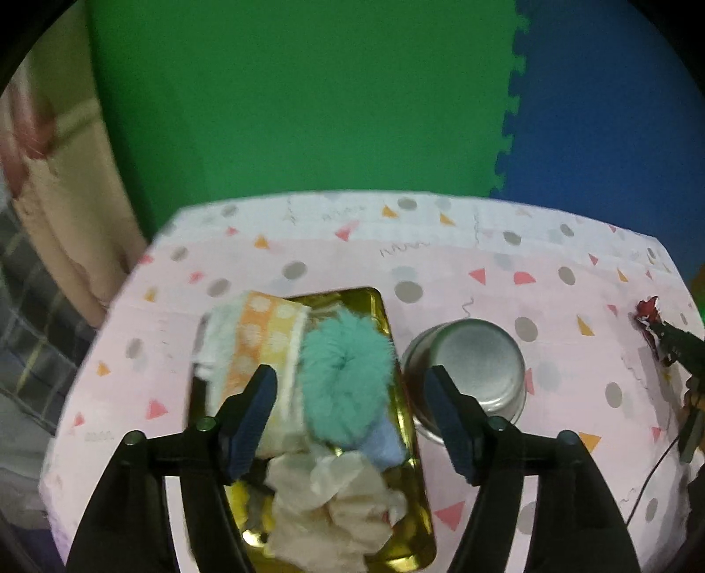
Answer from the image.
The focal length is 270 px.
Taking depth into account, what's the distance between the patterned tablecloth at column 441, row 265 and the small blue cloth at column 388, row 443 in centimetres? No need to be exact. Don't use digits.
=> twenty-three centimetres
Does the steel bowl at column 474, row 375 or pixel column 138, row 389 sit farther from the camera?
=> pixel column 138, row 389
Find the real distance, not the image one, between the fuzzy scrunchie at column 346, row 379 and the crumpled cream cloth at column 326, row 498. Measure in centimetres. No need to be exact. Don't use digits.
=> eight centimetres
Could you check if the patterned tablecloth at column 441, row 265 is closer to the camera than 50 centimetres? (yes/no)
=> yes
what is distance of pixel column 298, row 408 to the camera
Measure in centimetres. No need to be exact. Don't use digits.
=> seventeen centimetres
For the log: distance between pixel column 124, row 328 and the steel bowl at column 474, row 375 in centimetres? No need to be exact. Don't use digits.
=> forty-four centimetres
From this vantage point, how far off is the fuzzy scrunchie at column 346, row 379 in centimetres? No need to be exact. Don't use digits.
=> seventeen centimetres
